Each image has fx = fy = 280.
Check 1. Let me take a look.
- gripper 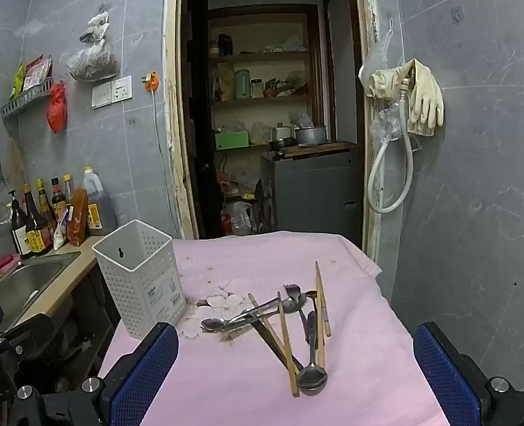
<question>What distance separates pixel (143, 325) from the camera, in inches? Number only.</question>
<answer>14.8</answer>
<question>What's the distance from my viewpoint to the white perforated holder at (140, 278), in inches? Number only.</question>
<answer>14.0</answer>
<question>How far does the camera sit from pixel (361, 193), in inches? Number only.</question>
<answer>42.2</answer>
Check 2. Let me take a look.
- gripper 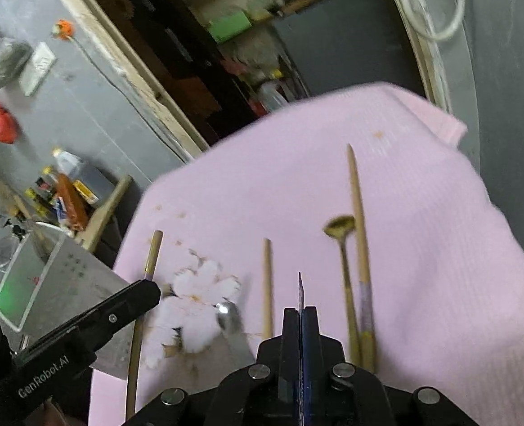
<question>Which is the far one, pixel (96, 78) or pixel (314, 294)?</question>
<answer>pixel (96, 78)</answer>
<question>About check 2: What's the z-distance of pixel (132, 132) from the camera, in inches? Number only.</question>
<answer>28.4</answer>
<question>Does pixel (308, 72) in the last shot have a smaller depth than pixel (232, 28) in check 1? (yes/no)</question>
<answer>yes</answer>
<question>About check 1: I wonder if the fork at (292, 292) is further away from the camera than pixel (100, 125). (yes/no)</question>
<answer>no</answer>
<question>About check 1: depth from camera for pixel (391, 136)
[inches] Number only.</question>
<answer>31.2</answer>
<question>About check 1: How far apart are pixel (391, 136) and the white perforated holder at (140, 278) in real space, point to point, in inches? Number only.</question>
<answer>31.5</answer>
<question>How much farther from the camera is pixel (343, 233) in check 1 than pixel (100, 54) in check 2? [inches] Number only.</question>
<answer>34.4</answer>
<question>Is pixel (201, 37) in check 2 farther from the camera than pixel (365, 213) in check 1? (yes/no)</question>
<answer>yes</answer>
